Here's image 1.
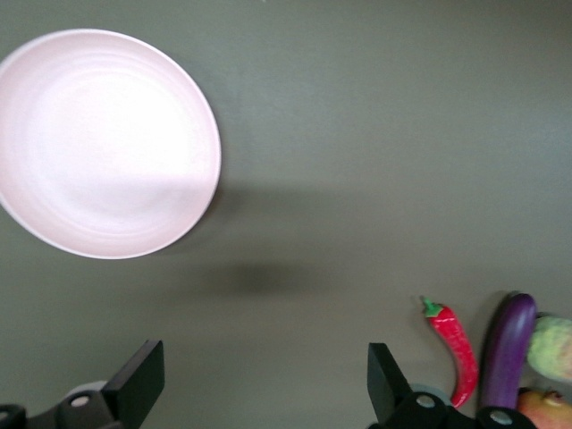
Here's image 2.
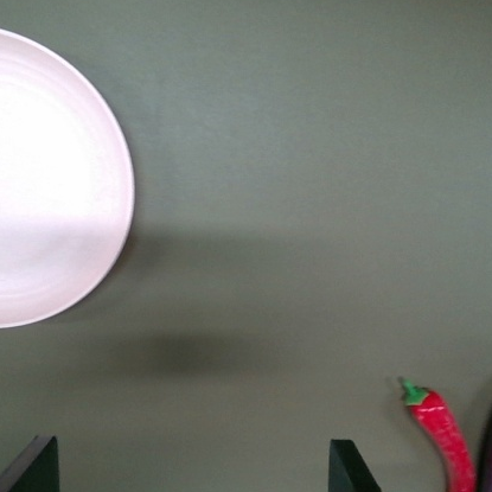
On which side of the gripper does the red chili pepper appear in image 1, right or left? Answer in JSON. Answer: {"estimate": "right"}
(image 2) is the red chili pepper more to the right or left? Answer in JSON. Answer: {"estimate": "right"}
